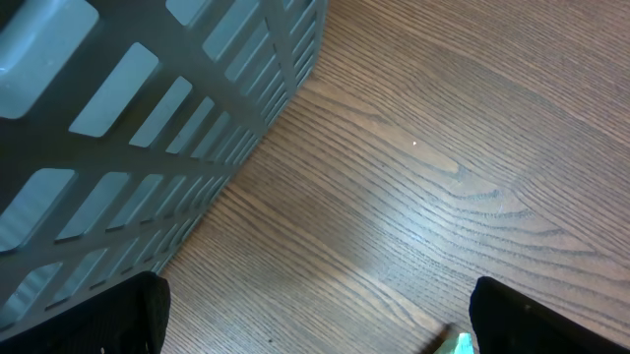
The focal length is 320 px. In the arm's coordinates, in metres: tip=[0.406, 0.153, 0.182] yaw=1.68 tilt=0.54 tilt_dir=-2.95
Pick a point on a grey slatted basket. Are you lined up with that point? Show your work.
Grey slatted basket: at (117, 117)
Going straight down, the gripper lands at: (324, 234)
Gap right in the image ≈ -0.061 m
Gap up in the image ≈ 0.052 m
Image right, in the arm's axes = (cos(yaw), sin(yaw)) = (cos(1.68), sin(1.68)) = (-0.109, 0.994)
Image up, in the arm's axes = (-sin(yaw), cos(yaw)) = (-0.994, -0.109)
Move = gap right × image right + gap up × image up = -0.061 × (-0.109, 0.994) + 0.052 × (-0.994, -0.109) = (-0.045, -0.066) m
Goal = tip + move = (0.406, 0.153) + (-0.045, -0.066) = (0.361, 0.087) m
Length of the move = √((-0.045)² + (-0.066)²) = 0.080 m
Lined up (within 0.02 m)? 0.080 ≥ 0.02, so no
